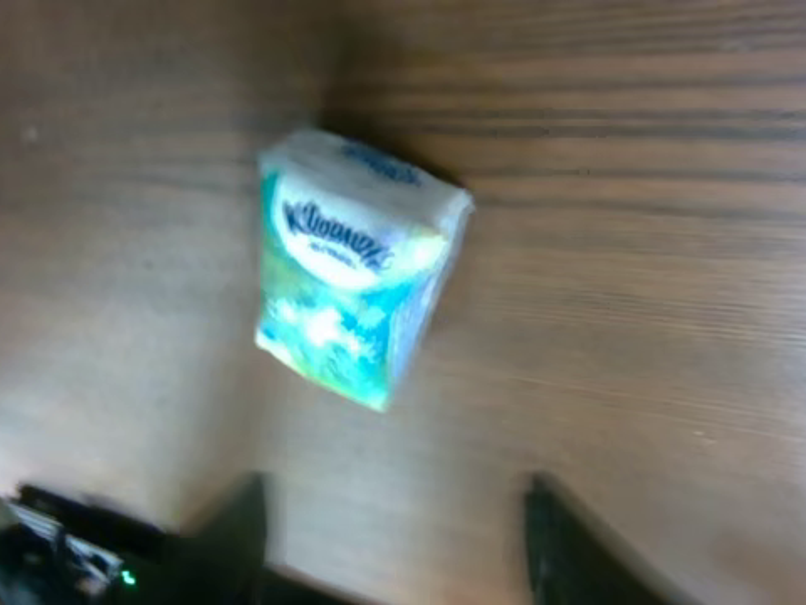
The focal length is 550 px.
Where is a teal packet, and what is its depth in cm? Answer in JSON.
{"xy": [363, 220], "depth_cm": 12.1}
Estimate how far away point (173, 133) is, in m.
0.18
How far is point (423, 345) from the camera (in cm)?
19.0
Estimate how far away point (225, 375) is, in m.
0.26
